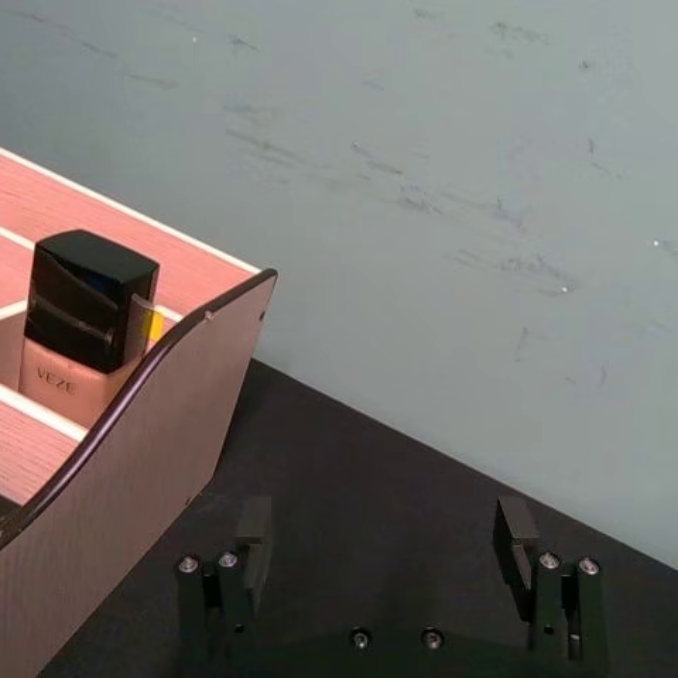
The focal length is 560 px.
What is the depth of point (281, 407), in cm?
41.1
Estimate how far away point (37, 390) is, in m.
0.217
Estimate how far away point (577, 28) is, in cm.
33.0
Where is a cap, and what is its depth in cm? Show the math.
Pixel: (89, 286)
Edges: (79, 362), (100, 237)
Size in pixels = sqrt((100 - 79)^2 + (362 - 237)^2) = 127 px
True size ≈ 4.8 cm
Distance from the camera = focal length * true size / size in pixels = 560 * 4.8 / 127 = 21.2 cm
